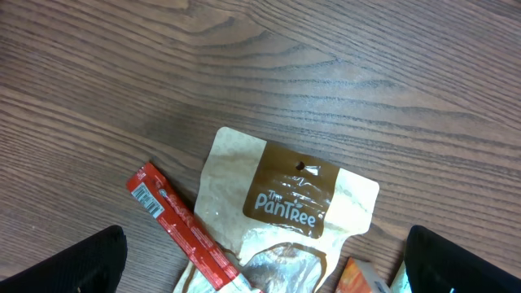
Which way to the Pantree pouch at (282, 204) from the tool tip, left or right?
Right, I think.
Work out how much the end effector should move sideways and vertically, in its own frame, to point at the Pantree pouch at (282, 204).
Move 1.8 cm right and 6.7 cm down.
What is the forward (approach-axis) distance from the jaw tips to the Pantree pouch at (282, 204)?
10.6 cm or so.
